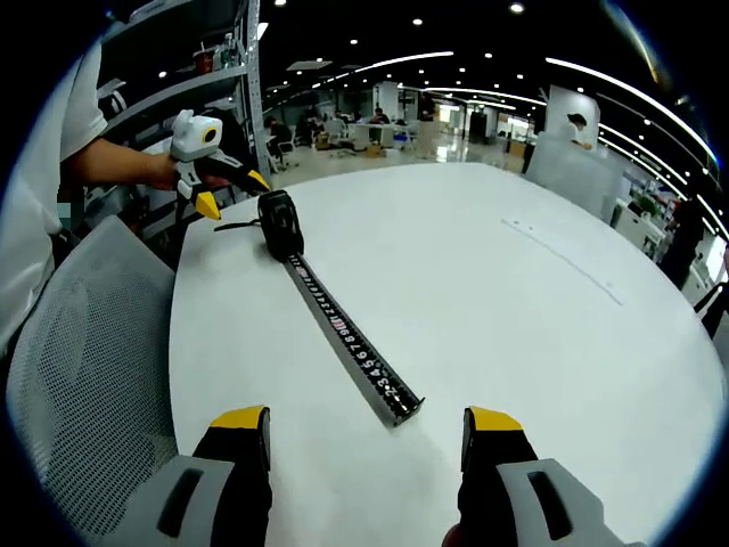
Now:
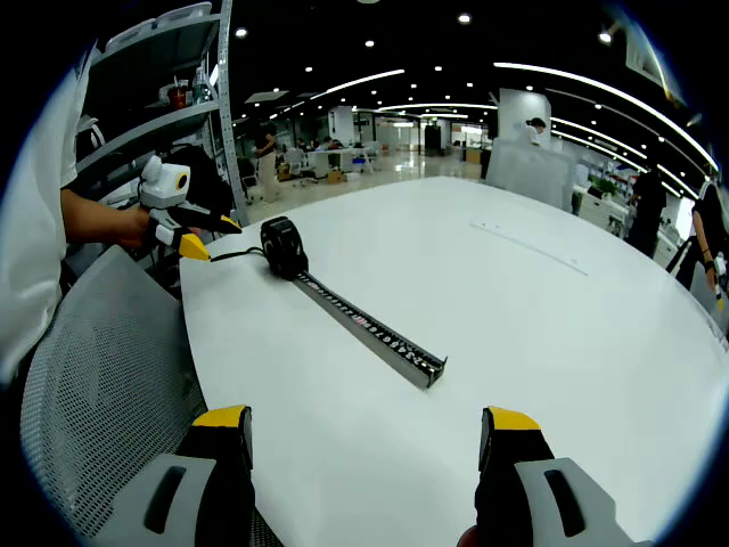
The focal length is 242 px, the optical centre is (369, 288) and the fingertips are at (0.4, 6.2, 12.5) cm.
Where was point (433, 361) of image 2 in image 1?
[409, 397]
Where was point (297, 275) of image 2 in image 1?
[290, 256]
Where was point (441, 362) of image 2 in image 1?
[417, 401]
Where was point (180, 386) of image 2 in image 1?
[156, 363]
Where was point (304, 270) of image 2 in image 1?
[298, 252]
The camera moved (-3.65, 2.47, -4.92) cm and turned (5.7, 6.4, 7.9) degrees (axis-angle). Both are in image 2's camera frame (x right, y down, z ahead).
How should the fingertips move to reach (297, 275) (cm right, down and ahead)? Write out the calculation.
Same point in image 1: (290, 256)
Lens distortion: small
Without the rotation = (290, 256) rotated by (-5.7, -6.4, -7.9) degrees = (257, 293)
Shift in x = 257 - 297 = -40 px
Pixels from centre = 257 - 369 = -112 px
Depth = (focal length * move right - pixels from centre * move ahead) / shift = (242 * (-3.65) - (-112) * (-4.92)) / (-40) = (-883.3 - 551.04) / (-40) = -1434.34 / (-40) = 35.9 cm
Right of the camera ≈ -10.9 cm
Down from the camera ≈ -2.0 cm
Offset = (right, down, depth) - fingertips = (-10.9, -2.0, 35.9) - (0.4, 6.2, 12.5) = (-11.3, -8.2, 23.4) cm
Would closing now pinch that exact spot? no
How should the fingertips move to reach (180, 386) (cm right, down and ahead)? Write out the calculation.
Same point in image 1: (156, 363)
Lens distortion: too large to triangulate
Estimated depth ≈ 21.7 cm
Right of the camera ≈ -23.8 cm
Down from the camera ≈ 12.4 cm
Offset = (right, down, depth) - fingertips = (-23.8, 12.4, 21.7) - (0.4, 6.2, 12.5) = (-24.2, 6.2, 9.2) cm
Would closing now pinch that exact spot? no
